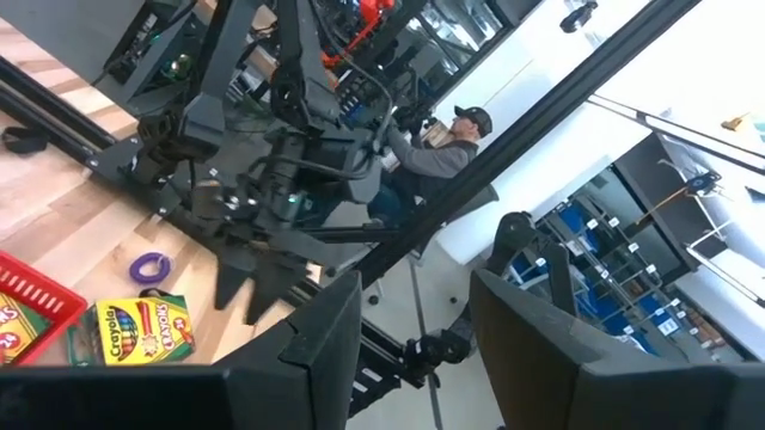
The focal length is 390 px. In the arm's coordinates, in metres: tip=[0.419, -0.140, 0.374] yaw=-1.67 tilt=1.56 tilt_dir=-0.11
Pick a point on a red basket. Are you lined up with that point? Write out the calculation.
Red basket: pixel (28, 286)
Where the gripper would land if lowered vertically: below the image
Offset right in the image ≈ -0.149 m
Offset up in the image ≈ 0.208 m
Image right, in the arm's axes = (cos(yaw), sin(yaw)) = (cos(-1.67), sin(-1.67)) = (-0.099, -0.995)
Image up, in the arm's axes = (-sin(yaw), cos(yaw)) = (0.995, -0.099)
Move = offset right × image right + offset up × image up = -0.149 × (-0.099, -0.995) + 0.208 × (0.995, -0.099) = (0.222, 0.128) m
Target = tip + move = (0.419, -0.140) + (0.222, 0.128) = (0.641, -0.012) m
Length of the move = √(0.222² + 0.128²) = 0.256 m
Lined up (within 0.02 m)? 0.256 ≥ 0.02, so no
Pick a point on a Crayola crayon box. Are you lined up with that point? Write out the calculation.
Crayola crayon box: pixel (139, 327)
Where the gripper would land if lowered vertically: below the image
Offset right in the image ≈ -0.054 m
Offset up in the image ≈ 0.255 m
Image right, in the arm's axes = (cos(yaw), sin(yaw)) = (cos(-1.67), sin(-1.67)) = (-0.099, -0.995)
Image up, in the arm's axes = (-sin(yaw), cos(yaw)) = (0.995, -0.099)
Move = offset right × image right + offset up × image up = -0.054 × (-0.099, -0.995) + 0.255 × (0.995, -0.099) = (0.259, 0.028) m
Target = tip + move = (0.419, -0.140) + (0.259, 0.028) = (0.678, -0.112) m
Length of the move = √(0.259² + 0.028²) = 0.261 m
Lined up (within 0.02 m)? 0.261 ≥ 0.02, so no
